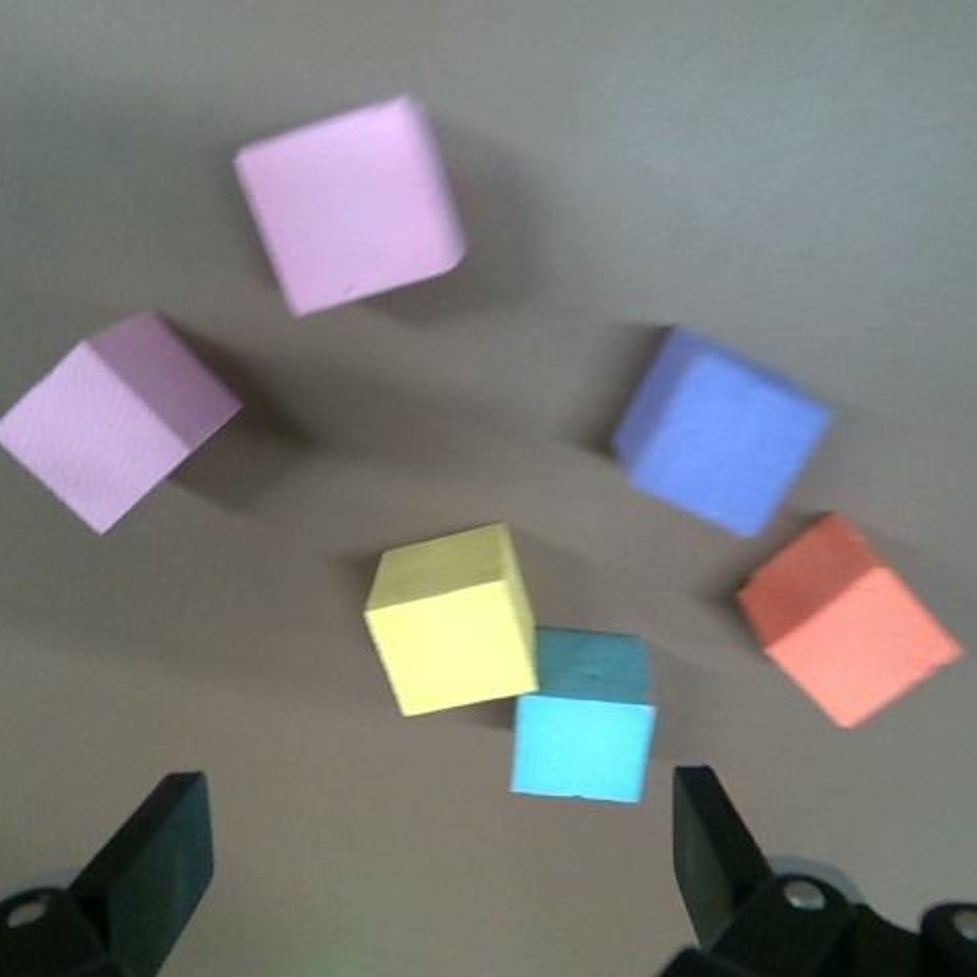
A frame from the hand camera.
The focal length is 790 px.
In this wrist-camera shot, is the pink block at (349,194) to the right or the left of the orange block at (837,619)?
left
With respect to the pink block at (349,194), does the orange block at (837,619) appear down or up in the frame?
down
